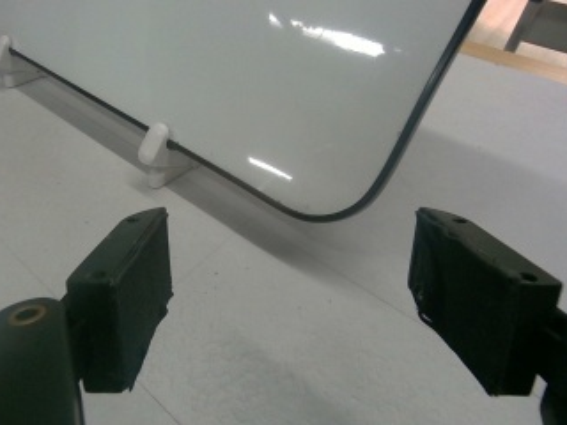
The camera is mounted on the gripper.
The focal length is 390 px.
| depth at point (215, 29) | 192 mm. |
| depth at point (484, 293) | 77 mm. |
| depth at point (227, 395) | 144 mm. |
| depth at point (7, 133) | 238 mm. |
